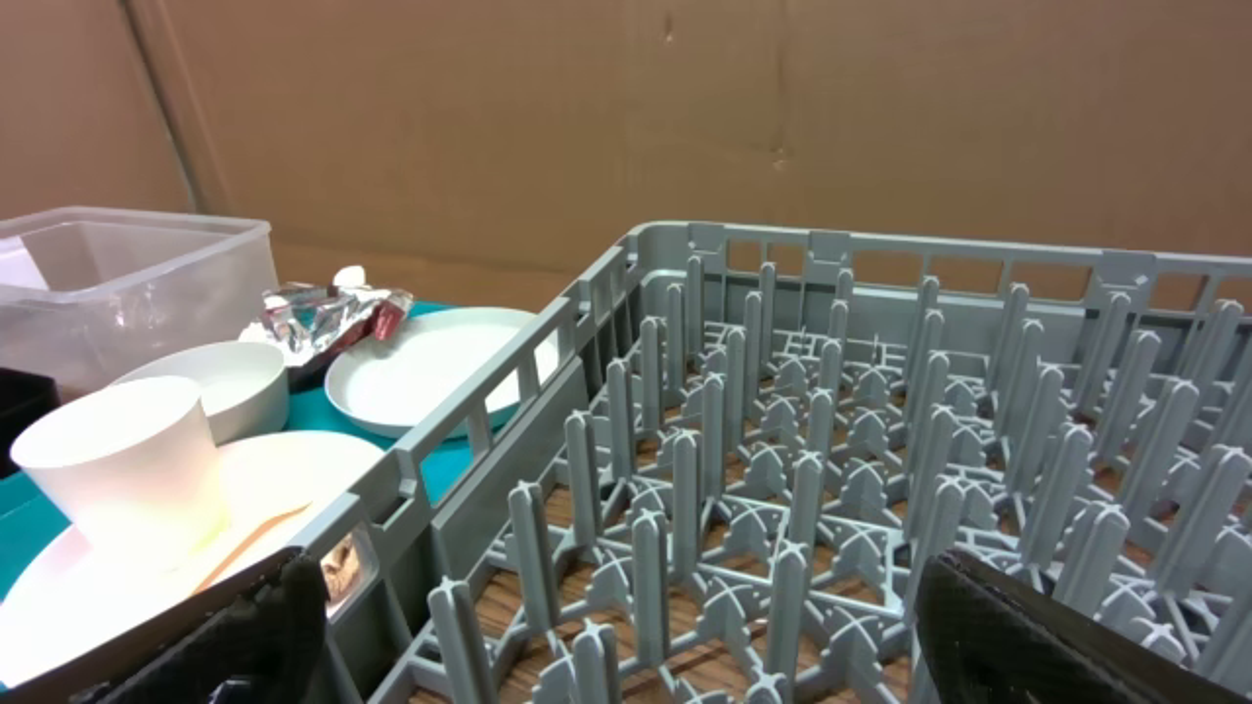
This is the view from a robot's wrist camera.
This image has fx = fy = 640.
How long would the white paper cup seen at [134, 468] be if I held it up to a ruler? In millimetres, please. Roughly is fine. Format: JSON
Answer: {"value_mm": 101}
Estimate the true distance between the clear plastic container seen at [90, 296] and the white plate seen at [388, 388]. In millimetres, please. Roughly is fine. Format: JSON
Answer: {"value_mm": 217}
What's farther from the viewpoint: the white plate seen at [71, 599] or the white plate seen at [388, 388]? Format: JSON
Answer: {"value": "white plate seen at [388, 388]"}
